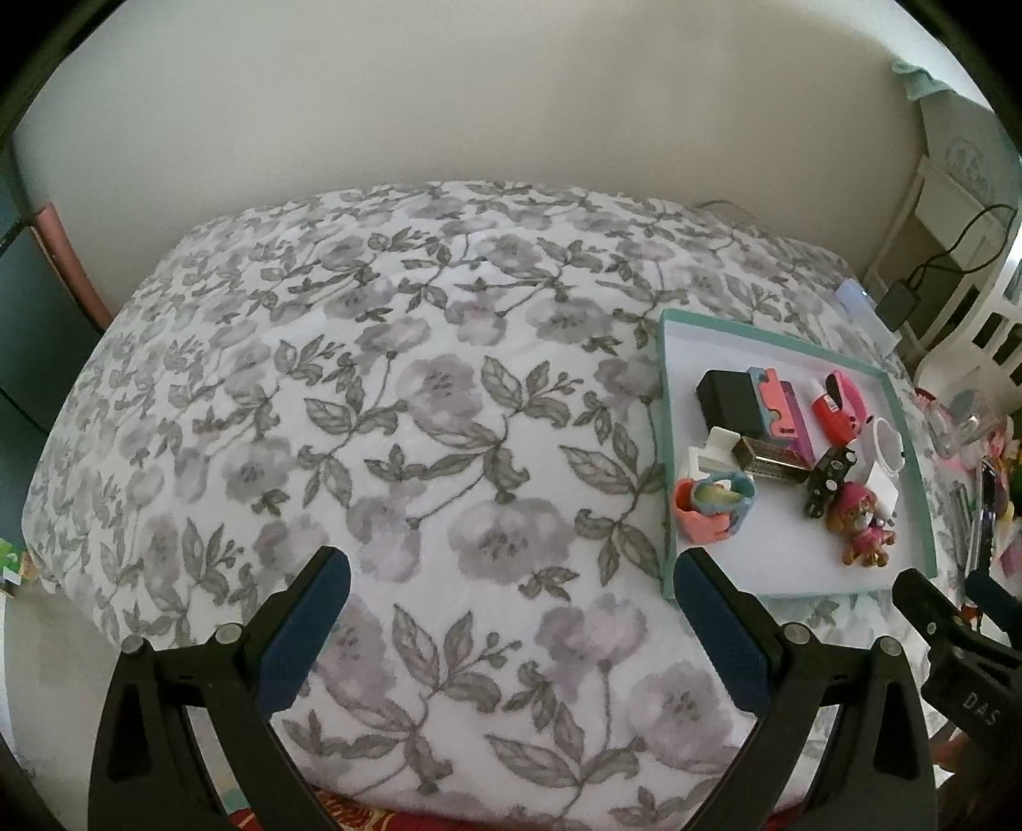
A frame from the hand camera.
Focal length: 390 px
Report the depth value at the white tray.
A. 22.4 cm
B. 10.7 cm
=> A
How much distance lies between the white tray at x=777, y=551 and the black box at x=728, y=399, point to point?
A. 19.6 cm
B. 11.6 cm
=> B
